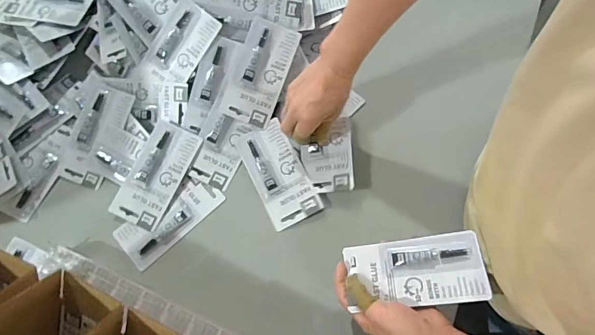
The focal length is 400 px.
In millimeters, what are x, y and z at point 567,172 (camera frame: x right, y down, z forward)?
(193, 4, 283)

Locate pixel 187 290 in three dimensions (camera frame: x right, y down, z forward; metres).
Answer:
(-0.157, 0.175, 0.566)

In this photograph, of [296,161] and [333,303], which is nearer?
[333,303]

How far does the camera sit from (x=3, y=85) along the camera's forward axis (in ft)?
2.12

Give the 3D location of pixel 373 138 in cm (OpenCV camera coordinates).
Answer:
(11.8, -4.5, 61.1)

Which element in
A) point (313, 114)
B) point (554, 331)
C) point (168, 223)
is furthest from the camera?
point (168, 223)

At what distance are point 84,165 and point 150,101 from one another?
5.60 inches

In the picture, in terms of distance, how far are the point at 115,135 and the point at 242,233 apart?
0.26 metres

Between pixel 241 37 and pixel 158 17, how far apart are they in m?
0.13

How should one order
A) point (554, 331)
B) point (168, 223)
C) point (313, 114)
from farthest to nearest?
point (168, 223)
point (313, 114)
point (554, 331)

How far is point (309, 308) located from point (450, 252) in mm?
201

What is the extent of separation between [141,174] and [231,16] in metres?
0.28

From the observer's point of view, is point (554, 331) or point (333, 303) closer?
point (554, 331)

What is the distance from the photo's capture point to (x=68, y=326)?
45.7 cm

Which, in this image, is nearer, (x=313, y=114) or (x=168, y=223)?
(x=313, y=114)

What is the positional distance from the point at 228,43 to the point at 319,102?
0.19 metres

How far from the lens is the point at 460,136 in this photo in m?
0.60

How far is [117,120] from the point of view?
62.4 cm

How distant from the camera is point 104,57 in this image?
0.65 metres

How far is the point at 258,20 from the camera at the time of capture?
1.977ft

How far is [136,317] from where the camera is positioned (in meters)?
0.41

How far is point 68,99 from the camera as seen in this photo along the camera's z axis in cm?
66.8

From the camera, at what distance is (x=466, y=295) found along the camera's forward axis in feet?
1.45
